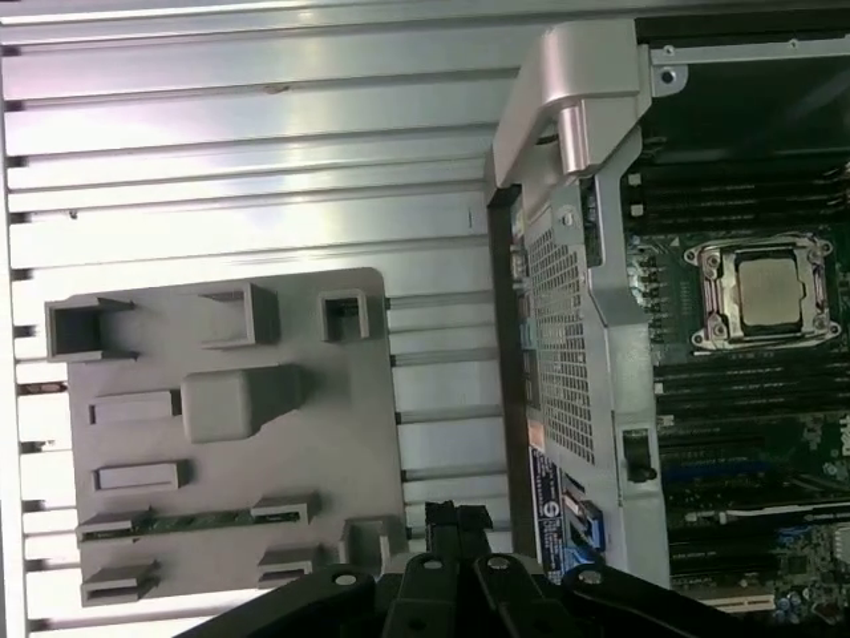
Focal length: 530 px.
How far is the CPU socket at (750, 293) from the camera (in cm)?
36.1
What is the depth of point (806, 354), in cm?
35.0
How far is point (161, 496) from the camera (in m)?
0.35
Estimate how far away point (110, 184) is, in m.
0.37
